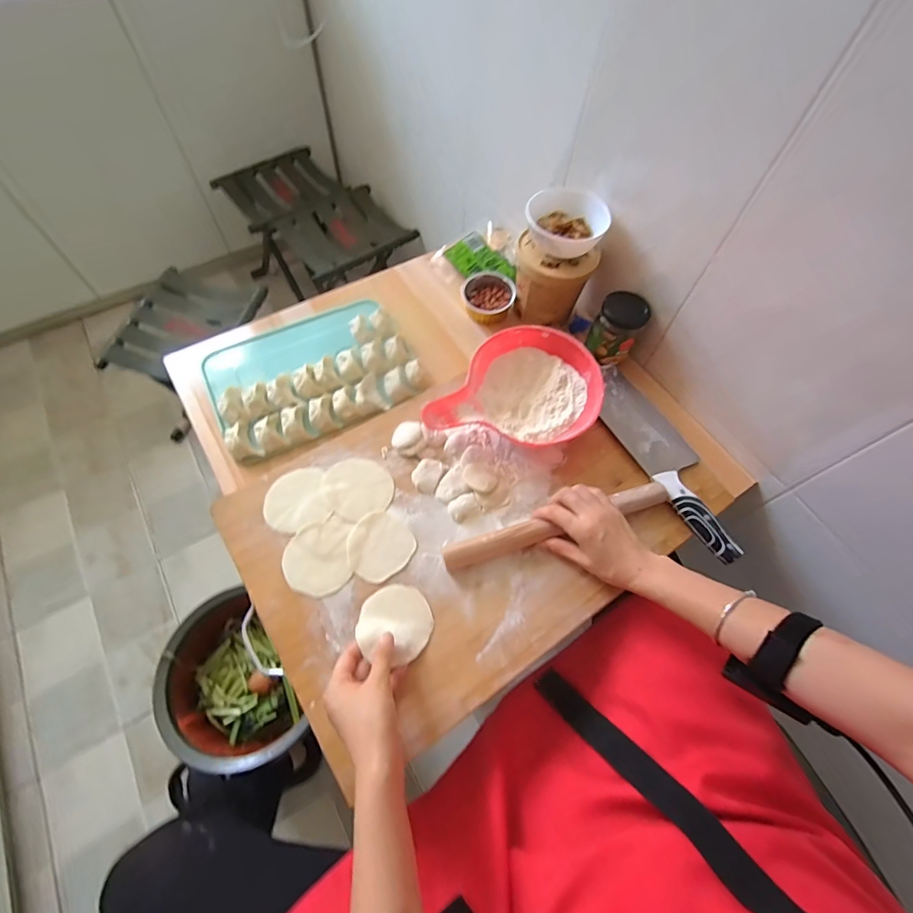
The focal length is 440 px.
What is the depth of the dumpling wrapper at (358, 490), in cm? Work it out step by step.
Opposite edges: (331, 504), (393, 479)
True size: about 8.1 cm
Size in pixels = sqrt((393 - 331)^2 + (504 - 479)^2) = 67 px
Depth = focal length * true size / size in pixels = 440 * 8.1 / 67 = 53.2 cm
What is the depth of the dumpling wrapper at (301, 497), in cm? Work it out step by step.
Opposite edges: (262, 508), (332, 508)
True size: about 8.2 cm
Size in pixels = 332 - 262 = 70 px
Depth = focal length * true size / size in pixels = 440 * 8.2 / 70 = 51.5 cm
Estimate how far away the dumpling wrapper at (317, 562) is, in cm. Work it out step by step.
Opposite edges: (317, 523), (317, 598)
True size: about 8.4 cm
Size in pixels = 598 - 523 = 75 px
Depth = focal length * true size / size in pixels = 440 * 8.4 / 75 = 49.3 cm
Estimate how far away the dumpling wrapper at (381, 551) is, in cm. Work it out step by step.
Opposite edges: (350, 567), (409, 526)
True size: about 8.1 cm
Size in pixels = sqrt((409 - 350)^2 + (567 - 526)^2) = 72 px
Depth = focal length * true size / size in pixels = 440 * 8.1 / 72 = 49.5 cm
